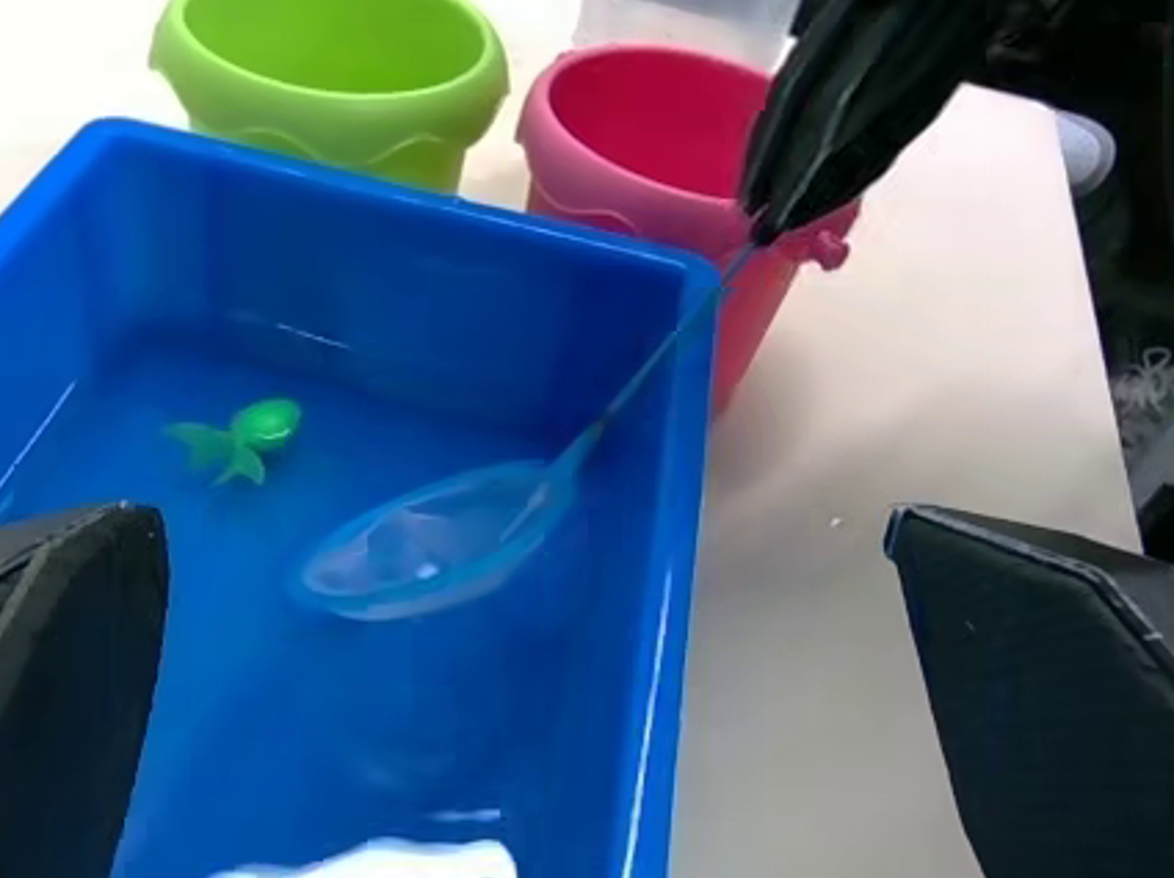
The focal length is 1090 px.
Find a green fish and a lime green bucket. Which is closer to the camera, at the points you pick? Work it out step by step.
Green fish: pixel (263, 429), depth ≈ 32.5 cm
Lime green bucket: pixel (330, 59), depth ≈ 39.1 cm
Compare the depths: 32.5 < 39.1
Closer to the camera: green fish
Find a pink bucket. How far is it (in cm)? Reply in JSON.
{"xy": [631, 128], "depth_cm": 37.4}
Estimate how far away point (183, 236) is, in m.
0.326
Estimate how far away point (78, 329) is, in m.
0.319
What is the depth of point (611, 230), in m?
0.310
